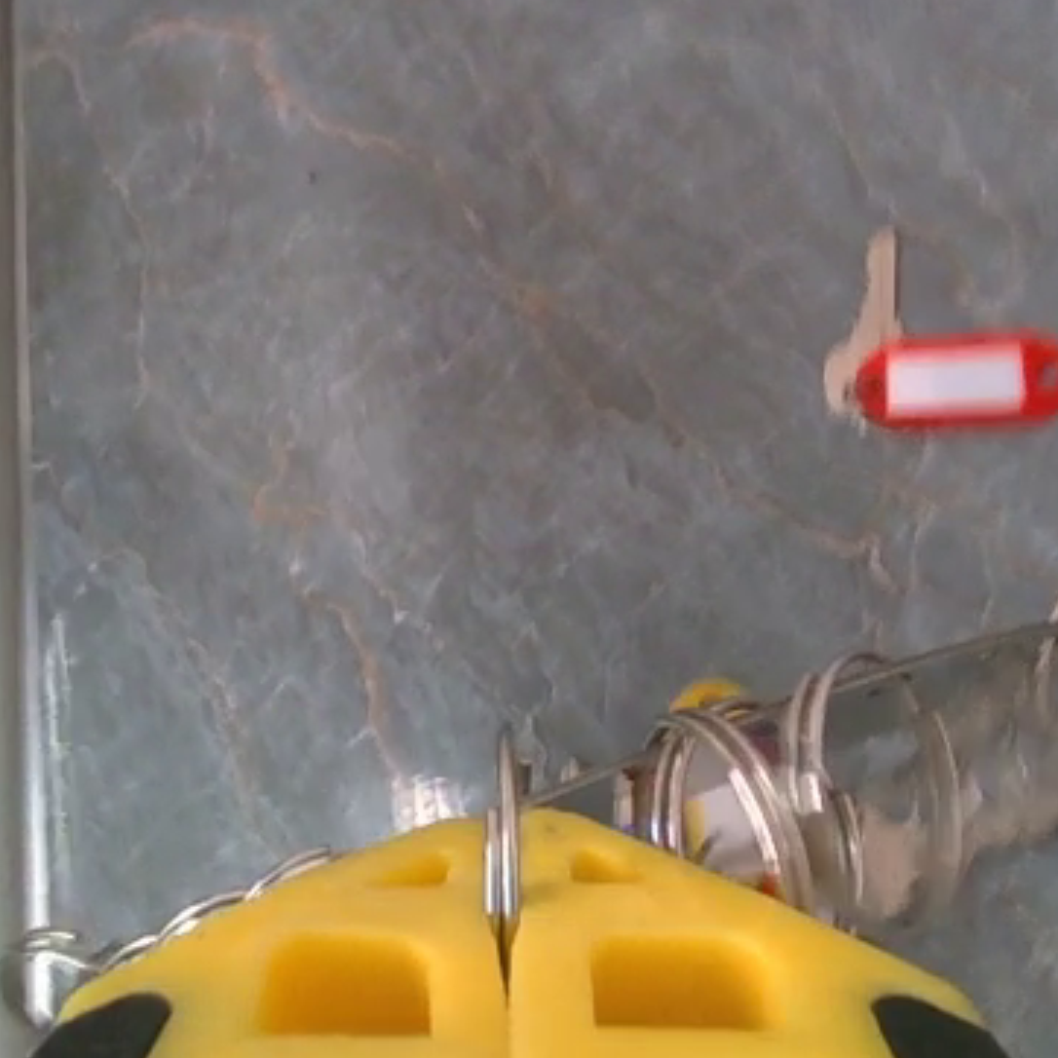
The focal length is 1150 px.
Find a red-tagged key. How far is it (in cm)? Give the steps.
Position in the image: (968, 378)
Endpoints: (963, 334), (969, 427)
Apparent size = sqrt((969 - 963)**2 + (427 - 334)**2) = 93 px
Actual size ~ 2.3 cm
Depth = focal length * actual size / apparent size = 1150 * 2.3 / 93 = 28.4 cm
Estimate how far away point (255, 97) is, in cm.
43.5
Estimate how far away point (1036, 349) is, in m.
0.26
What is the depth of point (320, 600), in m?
0.32
